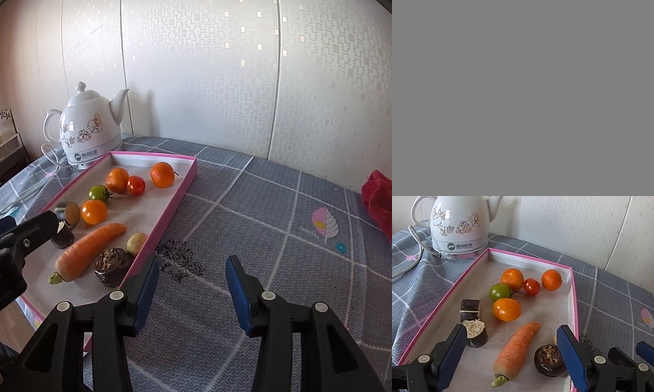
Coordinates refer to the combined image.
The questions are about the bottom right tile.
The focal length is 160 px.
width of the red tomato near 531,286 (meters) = 0.032
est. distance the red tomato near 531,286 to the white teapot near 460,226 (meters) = 0.192
